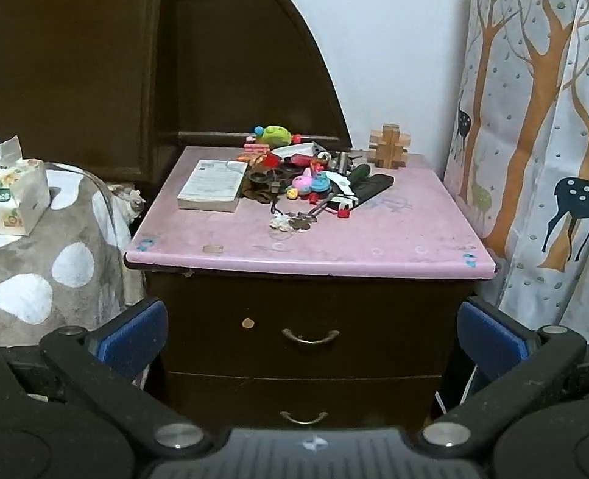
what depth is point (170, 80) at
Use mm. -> 752 mm
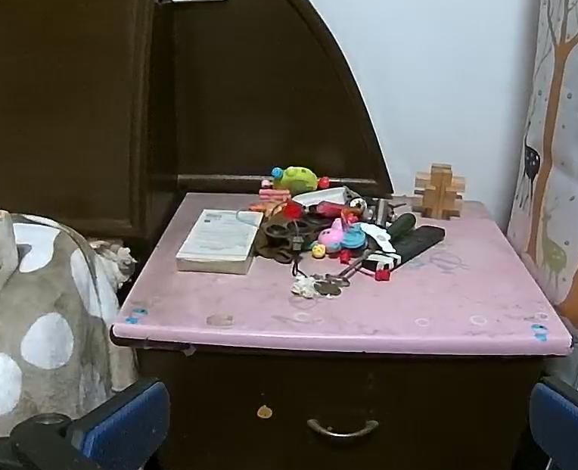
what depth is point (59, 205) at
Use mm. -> 720 mm
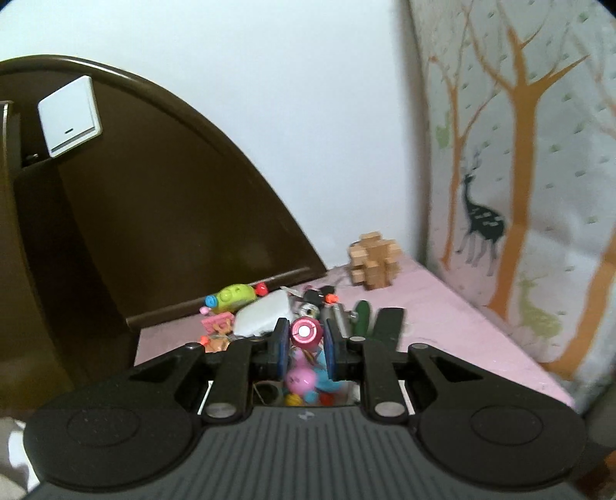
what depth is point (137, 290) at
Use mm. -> 376 mm
